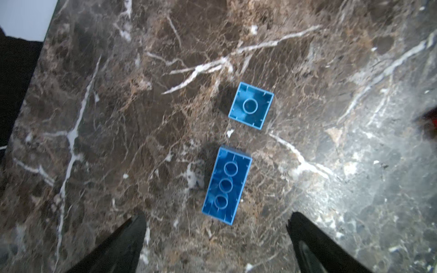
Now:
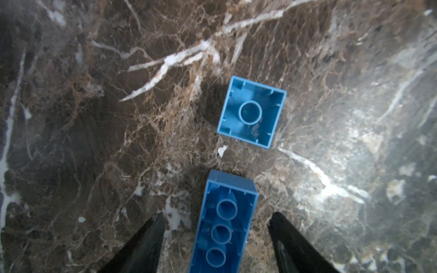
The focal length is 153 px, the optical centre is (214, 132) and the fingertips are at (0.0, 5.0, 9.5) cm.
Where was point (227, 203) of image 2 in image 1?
[231, 165]
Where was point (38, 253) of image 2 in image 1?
[91, 199]
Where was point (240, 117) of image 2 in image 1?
[243, 109]
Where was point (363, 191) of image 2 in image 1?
[328, 169]
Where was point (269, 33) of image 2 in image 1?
[267, 55]
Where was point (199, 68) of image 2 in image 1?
[218, 75]
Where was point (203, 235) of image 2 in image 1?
[212, 191]
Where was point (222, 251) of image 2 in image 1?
[225, 198]
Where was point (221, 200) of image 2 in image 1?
[227, 162]
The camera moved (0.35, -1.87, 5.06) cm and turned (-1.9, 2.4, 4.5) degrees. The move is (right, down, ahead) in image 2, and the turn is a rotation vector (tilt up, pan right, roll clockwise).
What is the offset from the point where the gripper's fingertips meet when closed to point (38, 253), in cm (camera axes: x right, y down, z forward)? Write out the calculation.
Same point in image 1: (91, 199)
Lens distortion: small
Corrected for the turn = (91, 199) rotated by (1.9, -2.4, -4.5) degrees = (88, 205)
Shift in x = 88 - 38 = 50 px
Pixels from centre = 88 - 214 = -126 px
Depth = (focal length * move right - pixels from centre * move ahead) / shift = (153 * 0.35 - (-126) * 5.06) / 50 = (53.55 - (-637.56)) / 50 = 691.11 / 50 = 13.8 cm
Right of the camera ≈ -15.9 cm
Down from the camera ≈ 10.3 cm
Offset = (right, down, depth) - fingertips = (-15.9, 10.3, 13.8) - (0.0, 5.0, 9.5) = (-15.9, 5.3, 4.3) cm
Between the fingers? no
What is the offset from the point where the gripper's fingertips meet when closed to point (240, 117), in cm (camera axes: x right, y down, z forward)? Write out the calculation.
Same point in image 1: (243, 109)
Lens distortion: small, but non-square pixels can throw off triangulation
Depth ≈ 9.1 cm
Right of the camera = (x - centre x) * depth / focal length = (240 - 214) * 9.1 / 153 = 1.5 cm
Down from the camera = (y - centre y) * depth / focal length = (117 - 132) * 9.1 / 153 = -0.9 cm
Offset = (right, down, depth) - fingertips = (1.5, -0.9, 9.1) - (0.0, 5.0, 9.5) = (1.5, -5.9, -0.4) cm
Between the fingers? no
